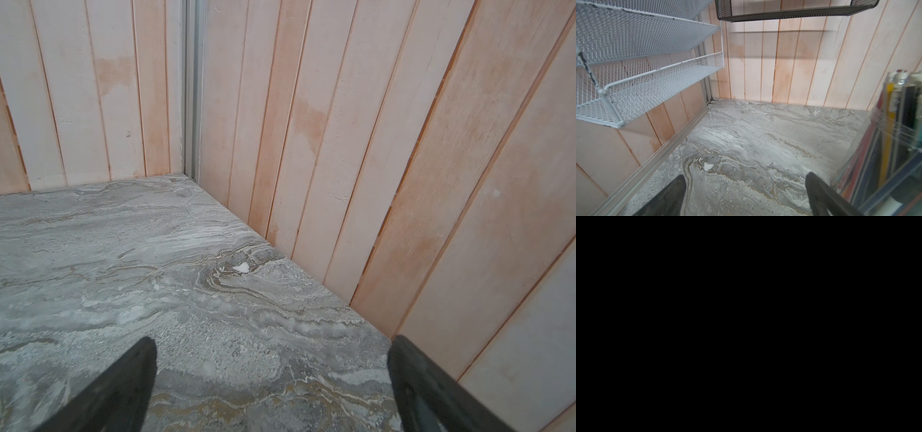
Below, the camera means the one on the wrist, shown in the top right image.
Give me the range from the camera to the point at (620, 123).
Around 13.9 centimetres.
Give me the range from the camera to the point at (620, 107).
Around 13.8 centimetres.
Give me the range from the camera to the point at (676, 203).
Around 8.1 centimetres.
Give me the range from the camera to the point at (692, 198).
Around 20.4 centimetres.
Give me the range from the camera to the point at (814, 43).
Around 40.5 centimetres.
Give me the range from the camera to the point at (649, 63).
Around 29.1 centimetres.
